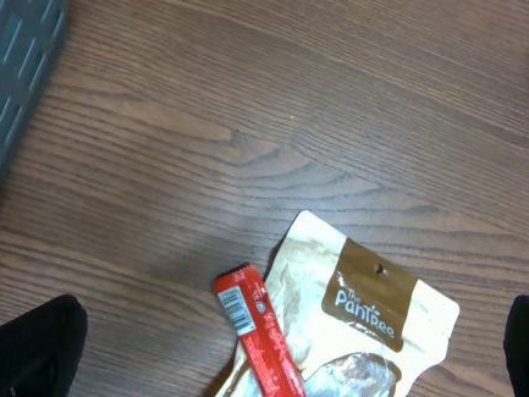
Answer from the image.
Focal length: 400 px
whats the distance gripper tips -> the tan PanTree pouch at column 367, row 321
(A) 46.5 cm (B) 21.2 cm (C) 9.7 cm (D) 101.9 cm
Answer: B
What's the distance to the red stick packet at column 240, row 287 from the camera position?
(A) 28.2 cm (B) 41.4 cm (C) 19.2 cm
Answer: A
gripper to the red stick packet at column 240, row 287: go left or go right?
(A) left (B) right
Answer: A
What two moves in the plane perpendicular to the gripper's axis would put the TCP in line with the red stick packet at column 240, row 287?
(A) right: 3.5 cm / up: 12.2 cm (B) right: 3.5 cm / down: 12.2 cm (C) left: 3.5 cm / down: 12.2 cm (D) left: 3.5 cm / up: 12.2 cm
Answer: C
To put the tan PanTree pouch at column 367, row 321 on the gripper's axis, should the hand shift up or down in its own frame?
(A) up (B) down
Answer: B
